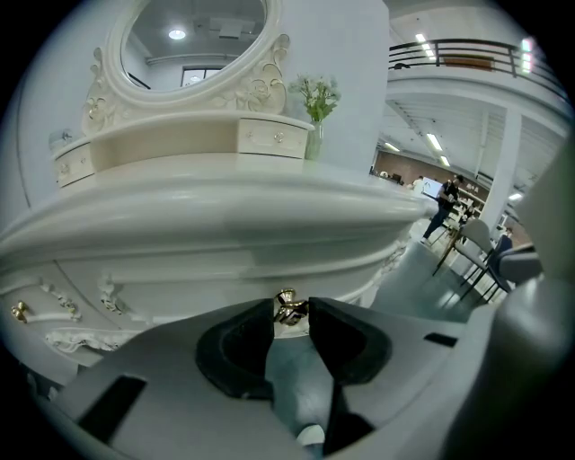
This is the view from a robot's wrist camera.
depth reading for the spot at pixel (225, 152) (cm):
27.8
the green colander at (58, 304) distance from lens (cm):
Not in this picture.
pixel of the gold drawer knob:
(288, 305)
